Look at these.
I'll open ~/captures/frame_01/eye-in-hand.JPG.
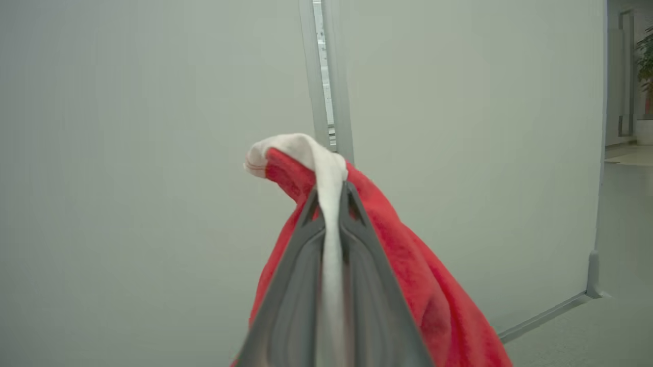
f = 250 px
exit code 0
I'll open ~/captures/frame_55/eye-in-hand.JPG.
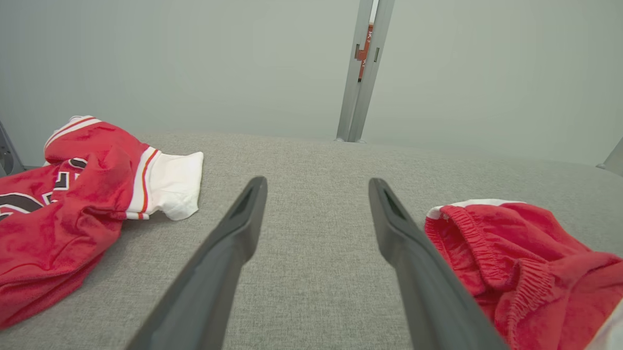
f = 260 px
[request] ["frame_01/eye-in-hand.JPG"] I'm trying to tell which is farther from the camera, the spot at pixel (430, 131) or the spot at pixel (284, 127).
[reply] The spot at pixel (430, 131).
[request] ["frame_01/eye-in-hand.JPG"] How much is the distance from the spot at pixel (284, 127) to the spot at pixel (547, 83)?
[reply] 77.5 cm.
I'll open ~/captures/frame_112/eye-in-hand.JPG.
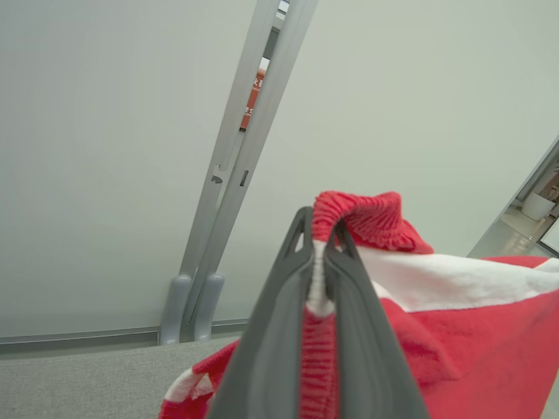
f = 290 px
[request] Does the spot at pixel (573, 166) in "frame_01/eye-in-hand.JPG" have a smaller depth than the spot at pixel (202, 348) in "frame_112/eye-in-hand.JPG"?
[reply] No.
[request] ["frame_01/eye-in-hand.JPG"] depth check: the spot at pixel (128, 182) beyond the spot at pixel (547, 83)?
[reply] No.
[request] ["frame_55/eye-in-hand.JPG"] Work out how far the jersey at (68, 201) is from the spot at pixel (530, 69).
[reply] 98.8 cm.
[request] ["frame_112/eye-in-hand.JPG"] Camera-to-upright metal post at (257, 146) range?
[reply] 51.6 cm.
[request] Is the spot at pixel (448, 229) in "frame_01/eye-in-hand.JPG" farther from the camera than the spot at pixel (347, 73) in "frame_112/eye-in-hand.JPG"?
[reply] Yes.
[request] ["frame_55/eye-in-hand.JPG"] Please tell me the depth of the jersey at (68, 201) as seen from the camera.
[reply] 17.3 cm.
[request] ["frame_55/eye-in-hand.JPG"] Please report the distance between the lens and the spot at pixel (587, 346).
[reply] 15.0 cm.
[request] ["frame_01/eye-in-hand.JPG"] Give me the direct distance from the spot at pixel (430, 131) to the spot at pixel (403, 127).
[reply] 7.5 cm.
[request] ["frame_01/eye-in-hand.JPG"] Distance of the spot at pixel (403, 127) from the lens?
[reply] 59.5 cm.
